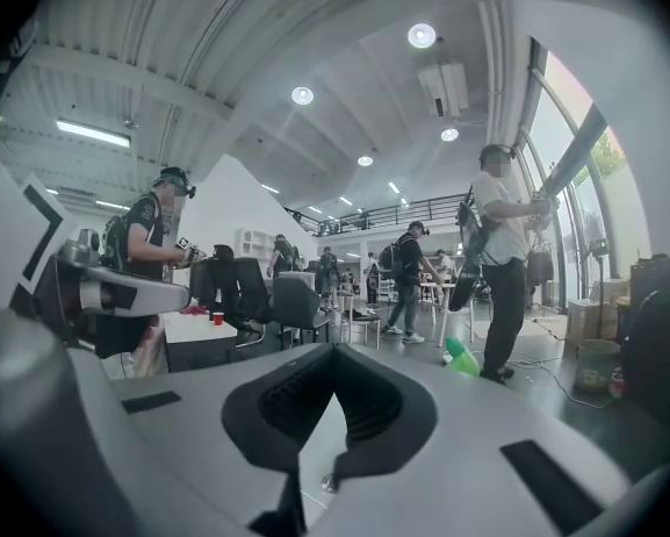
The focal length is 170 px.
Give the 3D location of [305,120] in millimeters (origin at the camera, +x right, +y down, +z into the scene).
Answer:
(-989, -4919, 4699)

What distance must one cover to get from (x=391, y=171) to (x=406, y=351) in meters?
6.285

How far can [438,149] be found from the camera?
4720 millimetres

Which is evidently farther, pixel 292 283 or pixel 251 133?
pixel 251 133

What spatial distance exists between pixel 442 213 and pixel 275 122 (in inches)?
254.62

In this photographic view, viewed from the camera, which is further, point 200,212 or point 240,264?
point 200,212

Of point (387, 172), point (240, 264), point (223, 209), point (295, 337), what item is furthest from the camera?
point (387, 172)

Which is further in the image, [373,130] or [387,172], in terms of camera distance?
[387,172]

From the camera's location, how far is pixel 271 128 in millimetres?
4911

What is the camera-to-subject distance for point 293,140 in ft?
18.210

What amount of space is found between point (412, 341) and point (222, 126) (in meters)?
3.453

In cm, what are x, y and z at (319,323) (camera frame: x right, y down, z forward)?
(-13.0, 47.7, 148.4)

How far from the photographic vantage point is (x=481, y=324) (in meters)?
2.488

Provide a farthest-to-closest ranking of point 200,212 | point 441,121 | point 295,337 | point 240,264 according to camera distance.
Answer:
point 441,121, point 200,212, point 295,337, point 240,264

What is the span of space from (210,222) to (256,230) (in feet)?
3.720

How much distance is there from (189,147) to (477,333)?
16.605 feet

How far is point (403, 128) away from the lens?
14.637 ft

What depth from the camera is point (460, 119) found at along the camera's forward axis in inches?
129.75

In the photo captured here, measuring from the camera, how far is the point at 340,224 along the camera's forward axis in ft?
24.917

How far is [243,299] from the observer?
5.737 ft

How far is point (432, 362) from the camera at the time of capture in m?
1.502

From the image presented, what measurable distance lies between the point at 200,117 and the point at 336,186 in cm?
651.4

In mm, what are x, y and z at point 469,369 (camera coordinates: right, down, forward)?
(240, 185, 248)
